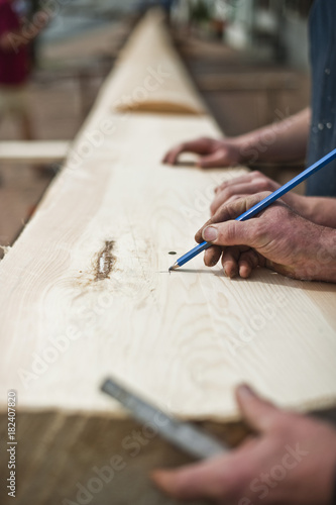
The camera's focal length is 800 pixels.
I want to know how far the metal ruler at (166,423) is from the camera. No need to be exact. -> 0.68m
